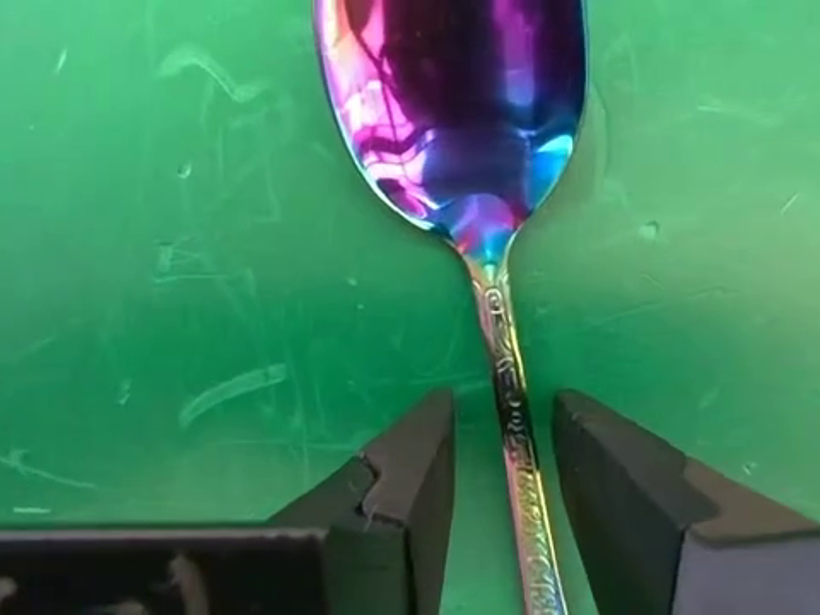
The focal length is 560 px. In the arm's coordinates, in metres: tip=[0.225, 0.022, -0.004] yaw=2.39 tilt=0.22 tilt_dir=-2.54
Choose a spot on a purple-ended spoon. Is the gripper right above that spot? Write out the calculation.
Purple-ended spoon: pixel (451, 103)
Going straight down, the gripper lands at: (507, 408)
Gap right in the picture ≈ -0.011 m
Gap up in the picture ≈ 0.056 m
Picture right, in the arm's axes = (cos(yaw), sin(yaw)) = (cos(2.39), sin(2.39)) = (-0.731, 0.683)
Picture up, in the arm's axes = (-sin(yaw), cos(yaw)) = (-0.683, -0.731)
Move = gap right × picture right + gap up × picture up = -0.011 × (-0.731, 0.683) + 0.056 × (-0.683, -0.731) = (-0.030, -0.048) m
New position = tip + move = (0.225, 0.022) + (-0.030, -0.048) = (0.195, -0.026) m
Length of the move = √((-0.030)² + (-0.048)²) = 0.057 m
Lined up (within 0.02 m)? 0.057 ≥ 0.02, so no
